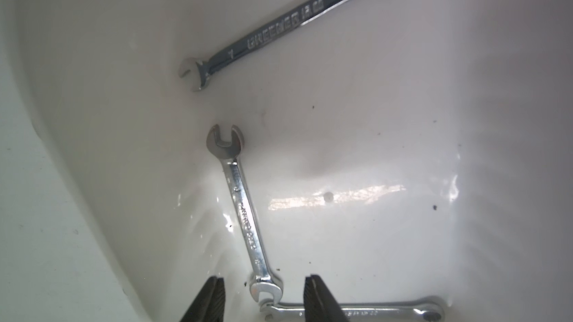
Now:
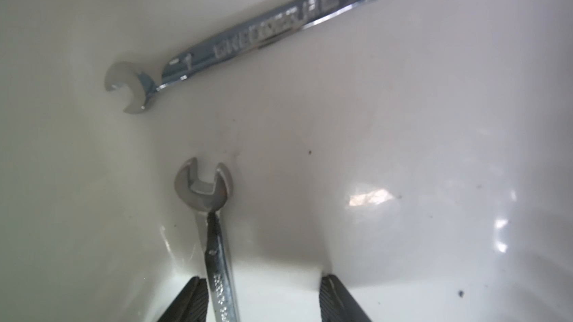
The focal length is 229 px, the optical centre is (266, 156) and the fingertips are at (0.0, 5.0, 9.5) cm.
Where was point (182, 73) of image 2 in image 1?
[227, 62]
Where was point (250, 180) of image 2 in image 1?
[272, 129]
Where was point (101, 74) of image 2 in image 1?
[176, 65]
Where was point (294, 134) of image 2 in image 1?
[301, 96]
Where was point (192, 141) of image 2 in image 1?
[234, 107]
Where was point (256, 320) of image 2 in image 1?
[278, 241]
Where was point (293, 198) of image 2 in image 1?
[301, 141]
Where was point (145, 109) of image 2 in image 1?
[203, 88]
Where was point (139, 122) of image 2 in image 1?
[200, 97]
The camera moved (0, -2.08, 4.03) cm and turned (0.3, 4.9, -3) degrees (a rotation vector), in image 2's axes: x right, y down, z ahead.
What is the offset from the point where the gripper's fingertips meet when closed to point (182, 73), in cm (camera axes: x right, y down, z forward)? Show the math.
In image 1: (227, 62)
Lens distortion: small
Without the rotation = (227, 62) rotated by (-0.3, -4.9, 3) degrees = (212, 59)
Shift in x = 212 − 182 = 30 px
Pixels from centre = 212 − 266 = -54 px
Depth = (focal length × move right − pixels from centre × move ahead) ÷ shift = (229 × 0 − (-54) × 4.03) ÷ 30 = (0 − (-217.62)) ÷ 30 = 217.62 ÷ 30 = 7.3 cm
Right of the camera = (x − centre x) × depth ÷ focal length = (182 − 266) × 7.3 ÷ 229 = -2.7 cm
Down from the camera = (y − centre y) × depth ÷ focal length = (73 − 156) × 7.3 ÷ 229 = -2.6 cm
Offset = (right, down, depth) − fingertips = (-2.7, -2.6, 7.3) − (0.0, 5.0, 9.5) = (-2.7, -7.6, -2.2) cm
Between the fingers? no
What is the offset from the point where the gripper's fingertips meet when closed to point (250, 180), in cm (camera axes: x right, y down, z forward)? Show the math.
In image 1: (272, 129)
Lens distortion: small, but non-square pixels can throw off triangulation
Depth ≈ 8.6 cm
Right of the camera = (x − centre x) × depth ÷ focal length = (250 − 266) × 8.6 ÷ 229 = -0.6 cm
Down from the camera = (y − centre y) × depth ÷ focal length = (180 − 156) × 8.6 ÷ 229 = 0.9 cm
Offset = (right, down, depth) − fingertips = (-0.6, 0.9, 8.6) − (0.0, 5.0, 9.5) = (-0.6, -4.1, -0.9) cm
Between the fingers? no
